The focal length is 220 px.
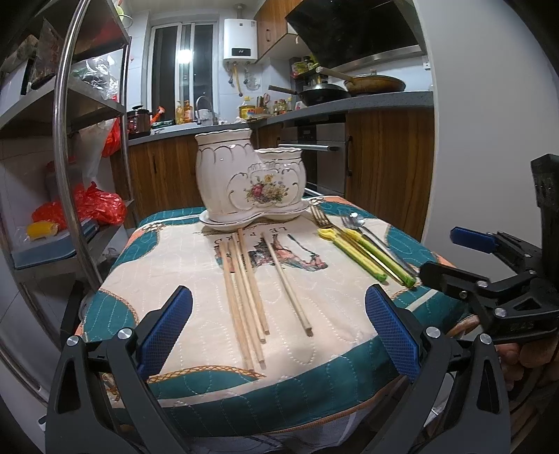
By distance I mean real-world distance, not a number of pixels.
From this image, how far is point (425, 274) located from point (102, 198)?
0.810 m

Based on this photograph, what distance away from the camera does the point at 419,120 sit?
0.425 meters

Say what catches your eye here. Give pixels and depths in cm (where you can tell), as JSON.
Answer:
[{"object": "metal shelf rack", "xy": [61, 139]}, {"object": "white floral ceramic utensil holder", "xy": [250, 178], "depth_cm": 29.6}]

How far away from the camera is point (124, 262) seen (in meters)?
0.237

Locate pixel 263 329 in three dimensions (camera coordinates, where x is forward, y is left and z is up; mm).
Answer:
(153, 11, -77)

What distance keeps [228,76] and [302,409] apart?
2.449 m

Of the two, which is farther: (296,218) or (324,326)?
(296,218)

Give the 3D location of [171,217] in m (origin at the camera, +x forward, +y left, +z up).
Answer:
(0.365, 0.196, 0.021)

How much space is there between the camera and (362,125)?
636mm

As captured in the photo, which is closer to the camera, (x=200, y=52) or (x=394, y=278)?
(x=394, y=278)

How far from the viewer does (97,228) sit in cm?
47.3

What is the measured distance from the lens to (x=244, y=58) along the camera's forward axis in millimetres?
1621

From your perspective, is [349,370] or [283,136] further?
[283,136]

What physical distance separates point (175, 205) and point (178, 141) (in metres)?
0.509

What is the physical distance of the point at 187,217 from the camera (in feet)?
1.220

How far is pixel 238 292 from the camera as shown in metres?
0.196

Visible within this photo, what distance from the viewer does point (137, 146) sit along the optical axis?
1.275m

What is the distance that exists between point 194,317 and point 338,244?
19.2cm
